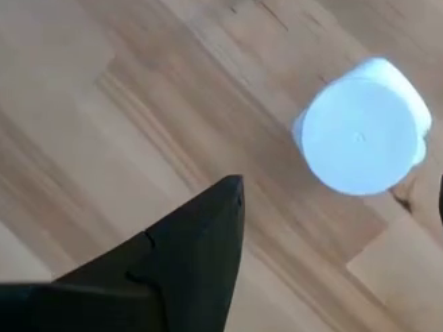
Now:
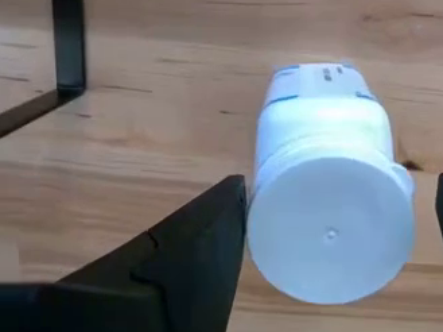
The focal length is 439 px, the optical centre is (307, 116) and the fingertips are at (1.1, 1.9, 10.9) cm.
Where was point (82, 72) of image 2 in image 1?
out of view
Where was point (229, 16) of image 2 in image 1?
[371, 21]
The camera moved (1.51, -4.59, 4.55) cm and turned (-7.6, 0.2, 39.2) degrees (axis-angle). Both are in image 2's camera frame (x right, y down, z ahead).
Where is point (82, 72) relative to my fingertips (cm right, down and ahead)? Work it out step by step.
Same point in image 1: out of view, so can't triangulate
Depth by eye ≈ 17.4 cm
Right of the camera = (x - centre x) · depth / focal length = (82 - 307) · 17.4 / 439 = -8.9 cm
Down from the camera = (y - centre y) · depth / focal length = (72 - 116) · 17.4 / 439 = -1.7 cm
From the fingertips = (right, down, depth) - fingertips = (-8.9, -1.7, 17.4) - (1.1, 1.9, 10.9) = (-10.0, -3.6, 6.5) cm
Is that point where the fingertips would close? no
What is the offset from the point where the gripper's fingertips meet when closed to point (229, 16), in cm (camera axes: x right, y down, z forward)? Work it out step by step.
Same point in image 1: (371, 21)
Lens distortion: small
With the camera's turn undone = (371, 21) rotated by (7.6, -0.2, -39.2) degrees = (275, -57)
Parallax in y = -57 - 16 = -73 px
Pixels from centre = -57 - 116 = -173 px
Depth = (focal length · move down - pixels from centre · move ahead) / parallax = (439 · (-4.59) - (-173) · 4.55) / (-73) = (-2015.01 - (-787.15)) / (-73) = -1227.86 / (-73) = 16.8 cm
Right of the camera = (x - centre x) · depth / focal length = (229 - 307) · 16.8 / 439 = -3.0 cm
Down from the camera = (y - centre y) · depth / focal length = (16 - 116) · 16.8 / 439 = -3.8 cm
From the fingertips = (right, down, depth) - fingertips = (-3.0, -3.8, 16.8) - (1.1, 1.9, 10.9) = (-4.1, -5.7, 5.9) cm
Is that point where the fingertips would close? no
